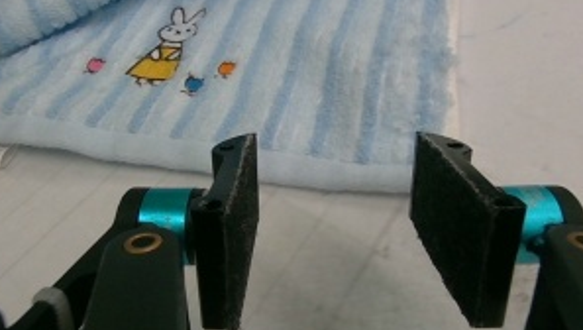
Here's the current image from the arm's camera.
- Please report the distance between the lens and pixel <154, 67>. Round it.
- 19 centimeters
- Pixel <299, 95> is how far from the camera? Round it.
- 18 centimeters
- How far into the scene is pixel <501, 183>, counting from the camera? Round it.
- 14 centimeters
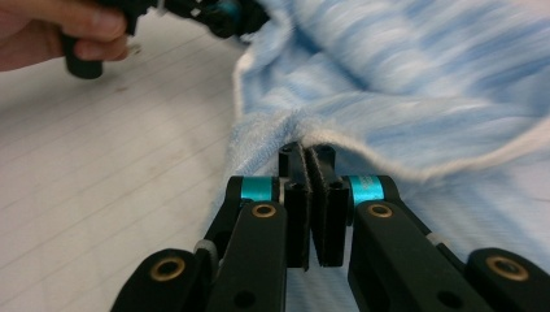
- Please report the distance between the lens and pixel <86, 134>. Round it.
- 19 centimeters
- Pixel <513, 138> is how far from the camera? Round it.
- 12 centimeters
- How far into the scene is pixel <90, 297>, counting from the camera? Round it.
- 13 centimeters
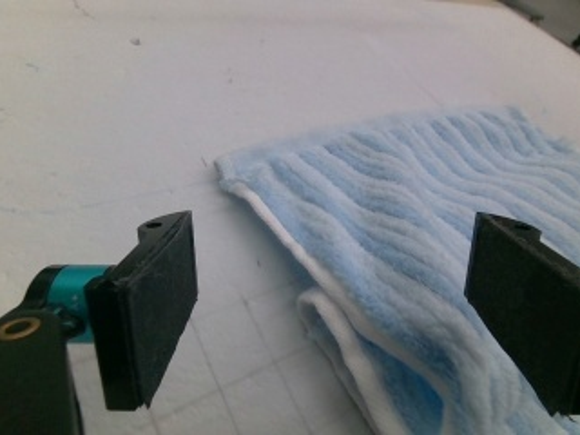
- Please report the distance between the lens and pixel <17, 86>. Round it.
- 18 centimeters
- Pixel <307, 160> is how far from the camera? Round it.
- 19 centimeters
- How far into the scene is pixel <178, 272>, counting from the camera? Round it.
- 9 centimeters
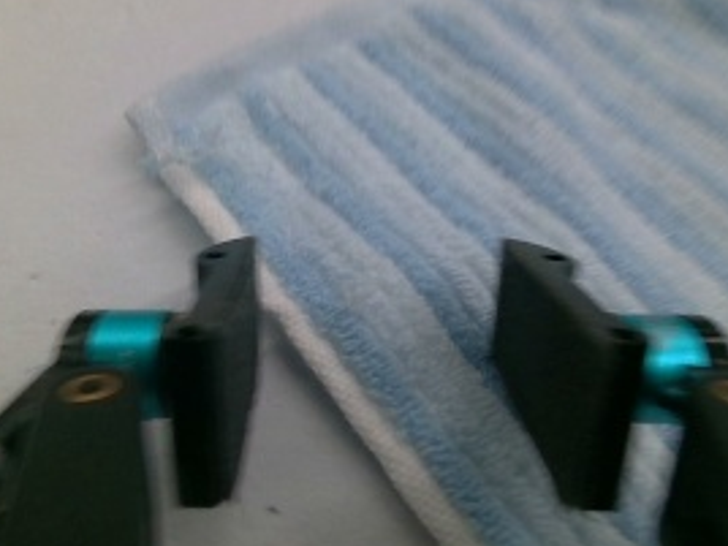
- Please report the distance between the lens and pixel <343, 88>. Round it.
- 15 centimeters
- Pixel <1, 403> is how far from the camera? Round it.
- 10 centimeters
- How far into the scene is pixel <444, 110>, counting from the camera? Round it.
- 15 centimeters
